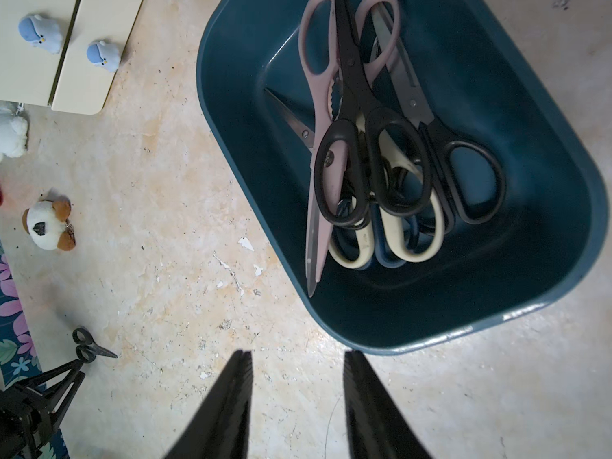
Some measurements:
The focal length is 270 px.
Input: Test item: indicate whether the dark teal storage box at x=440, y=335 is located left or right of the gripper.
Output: The answer is right.
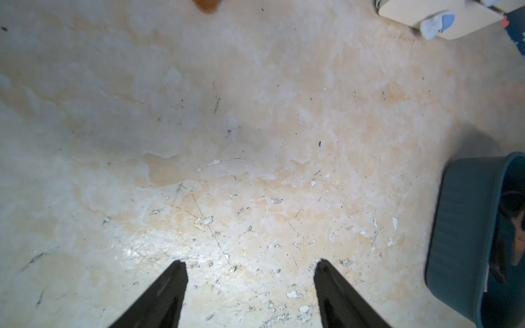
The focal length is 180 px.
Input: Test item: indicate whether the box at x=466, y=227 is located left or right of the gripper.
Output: The answer is right.
